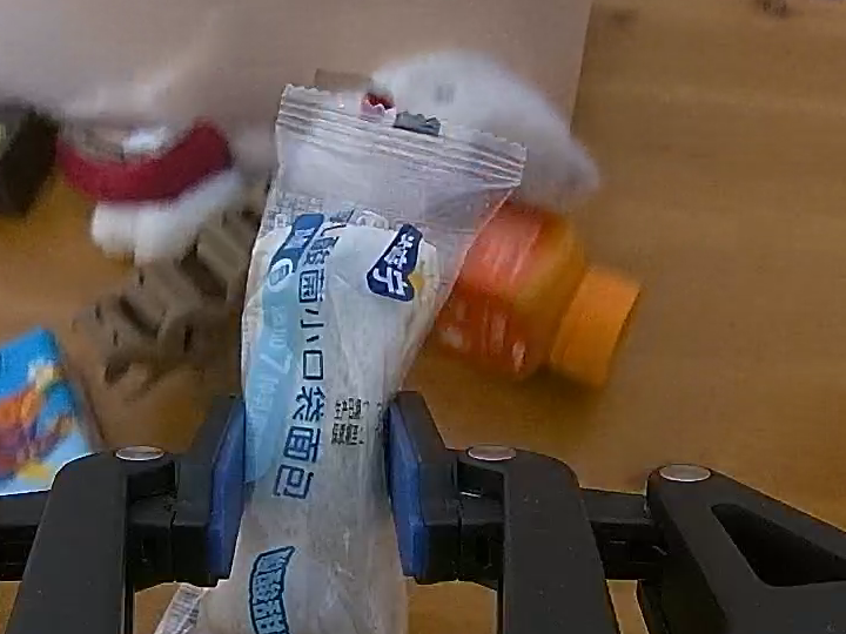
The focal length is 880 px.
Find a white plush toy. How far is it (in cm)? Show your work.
Location: (456, 87)
Edge pixels: (411, 57), (592, 192)
Span in pixels = √((592 − 411)² + (192 − 57)²) = 226 px
Real span ≈ 7.1 cm
Distance from the camera = focal length × real span ÷ span in pixels = 880 × 7.1 ÷ 226 = 27.6 cm
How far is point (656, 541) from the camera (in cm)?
8.2
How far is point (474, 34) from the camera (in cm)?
26.9
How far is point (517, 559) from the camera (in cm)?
7.2
